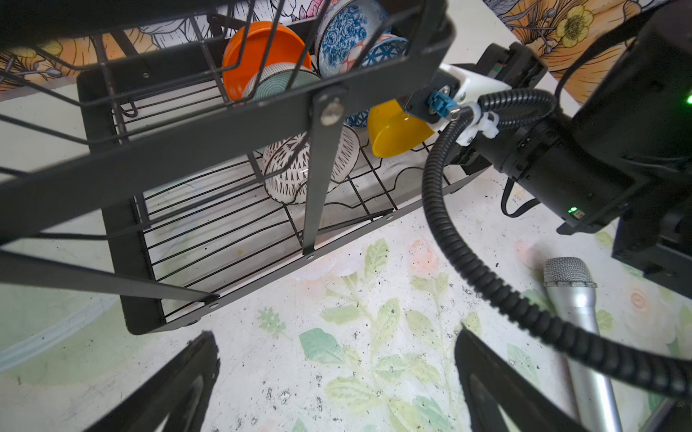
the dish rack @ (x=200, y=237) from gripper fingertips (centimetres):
25
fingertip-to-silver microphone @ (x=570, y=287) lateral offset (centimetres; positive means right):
+28
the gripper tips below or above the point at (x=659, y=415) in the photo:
above
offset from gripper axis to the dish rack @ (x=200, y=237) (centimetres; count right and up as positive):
[-16, -7]
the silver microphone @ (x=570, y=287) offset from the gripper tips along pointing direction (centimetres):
16
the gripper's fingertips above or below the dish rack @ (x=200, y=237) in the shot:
below
